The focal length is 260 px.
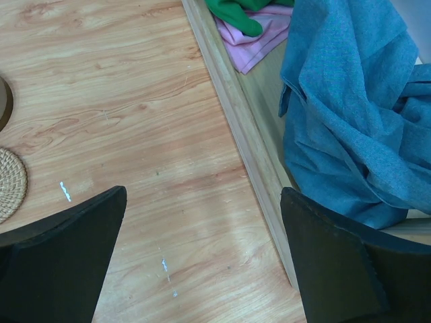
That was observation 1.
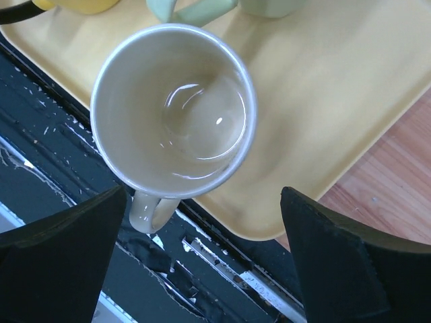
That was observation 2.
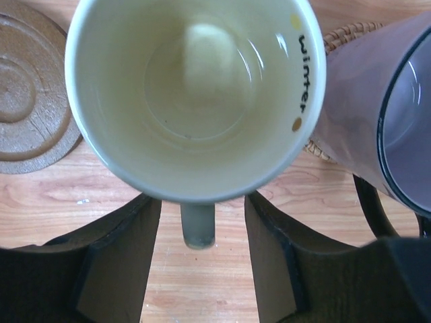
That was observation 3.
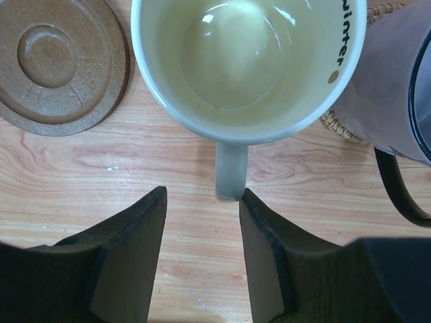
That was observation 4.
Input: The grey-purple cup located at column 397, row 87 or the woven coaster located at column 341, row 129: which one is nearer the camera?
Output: the grey-purple cup
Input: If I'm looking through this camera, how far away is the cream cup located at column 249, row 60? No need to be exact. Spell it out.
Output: eighteen centimetres
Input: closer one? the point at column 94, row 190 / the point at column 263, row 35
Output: the point at column 263, row 35
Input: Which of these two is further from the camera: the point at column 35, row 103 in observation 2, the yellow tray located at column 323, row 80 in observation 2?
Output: the point at column 35, row 103 in observation 2
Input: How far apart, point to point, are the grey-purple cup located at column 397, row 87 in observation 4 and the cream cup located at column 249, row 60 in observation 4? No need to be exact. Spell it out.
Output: ten centimetres
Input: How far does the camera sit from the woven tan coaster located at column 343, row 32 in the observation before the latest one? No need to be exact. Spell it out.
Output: seventeen centimetres
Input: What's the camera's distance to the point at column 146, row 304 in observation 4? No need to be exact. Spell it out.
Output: ten centimetres
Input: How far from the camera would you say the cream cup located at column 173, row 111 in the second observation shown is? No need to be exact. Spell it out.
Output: twenty centimetres
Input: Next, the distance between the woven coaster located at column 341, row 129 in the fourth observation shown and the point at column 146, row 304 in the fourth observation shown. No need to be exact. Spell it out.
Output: eighteen centimetres
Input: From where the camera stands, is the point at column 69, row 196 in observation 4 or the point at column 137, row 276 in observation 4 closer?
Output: the point at column 137, row 276 in observation 4
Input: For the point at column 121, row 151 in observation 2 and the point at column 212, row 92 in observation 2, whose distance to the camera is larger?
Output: the point at column 212, row 92 in observation 2
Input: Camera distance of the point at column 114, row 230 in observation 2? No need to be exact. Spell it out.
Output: thirteen centimetres
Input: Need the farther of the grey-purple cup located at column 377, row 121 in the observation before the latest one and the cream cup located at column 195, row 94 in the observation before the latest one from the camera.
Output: the cream cup
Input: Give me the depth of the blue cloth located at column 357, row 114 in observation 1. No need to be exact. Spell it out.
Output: twenty-one centimetres
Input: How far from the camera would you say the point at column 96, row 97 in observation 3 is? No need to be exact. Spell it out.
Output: nine centimetres
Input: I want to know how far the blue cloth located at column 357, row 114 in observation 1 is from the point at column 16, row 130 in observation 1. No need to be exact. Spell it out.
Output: thirty-seven centimetres
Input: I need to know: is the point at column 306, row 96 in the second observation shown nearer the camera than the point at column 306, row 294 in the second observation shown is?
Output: no
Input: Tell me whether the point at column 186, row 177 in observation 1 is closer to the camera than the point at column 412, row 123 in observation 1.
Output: no
